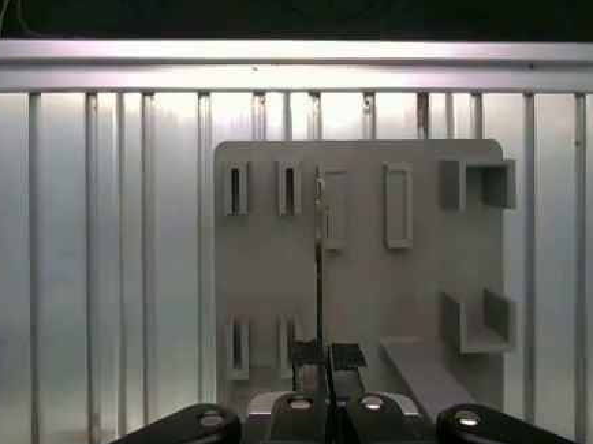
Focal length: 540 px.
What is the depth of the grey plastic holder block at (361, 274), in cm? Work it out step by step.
Real span ≈ 20.6 cm
Endpoints: (215, 277), (502, 272)
Span in pixels = √((502 − 215)² + (277 − 272)²) = 287 px
Distance from the camera = focal length × real span ÷ span in pixels = 540 × 20.6 ÷ 287 = 38.8 cm
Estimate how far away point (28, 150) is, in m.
0.382
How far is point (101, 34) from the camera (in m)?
1.201
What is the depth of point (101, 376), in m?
0.385
